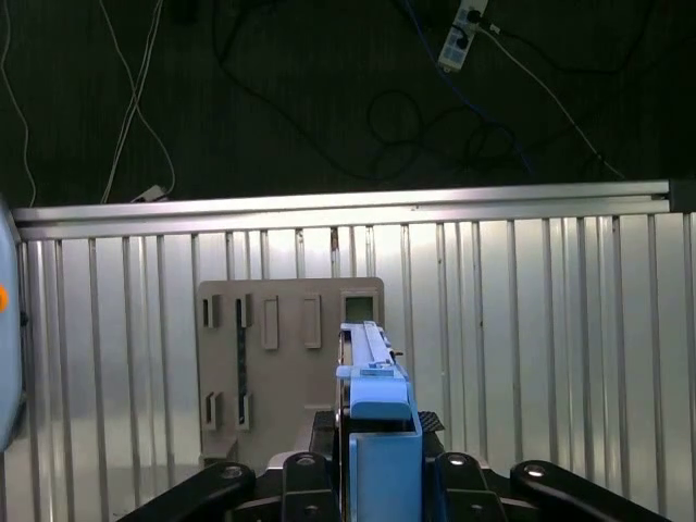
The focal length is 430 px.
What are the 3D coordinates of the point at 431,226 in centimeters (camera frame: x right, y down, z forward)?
(9.7, -4.4, 48.8)

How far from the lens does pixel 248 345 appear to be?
48.2cm

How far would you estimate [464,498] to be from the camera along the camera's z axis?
0.304 ft

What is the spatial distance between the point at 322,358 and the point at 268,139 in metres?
1.003

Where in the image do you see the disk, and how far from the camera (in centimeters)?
(375,402), 12.5 centimeters

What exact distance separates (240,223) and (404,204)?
0.611 ft

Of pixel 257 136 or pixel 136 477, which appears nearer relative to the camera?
pixel 136 477

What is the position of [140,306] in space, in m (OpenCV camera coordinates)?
(-0.234, 0.046, 0.491)

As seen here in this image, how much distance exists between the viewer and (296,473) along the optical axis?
10.3cm

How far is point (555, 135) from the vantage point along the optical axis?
4.313 ft

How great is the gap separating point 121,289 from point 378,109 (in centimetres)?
103.4

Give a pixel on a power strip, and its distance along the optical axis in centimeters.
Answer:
[463,33], 130.1 centimeters

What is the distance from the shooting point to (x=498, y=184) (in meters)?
1.322

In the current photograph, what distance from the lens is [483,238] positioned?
1.596ft

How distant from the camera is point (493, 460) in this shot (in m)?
0.484

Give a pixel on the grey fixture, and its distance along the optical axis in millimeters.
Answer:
(287,359), 480 millimeters

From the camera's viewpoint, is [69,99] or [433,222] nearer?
[433,222]

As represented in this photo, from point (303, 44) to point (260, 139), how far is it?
0.322 meters

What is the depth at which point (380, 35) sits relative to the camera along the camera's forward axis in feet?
4.299
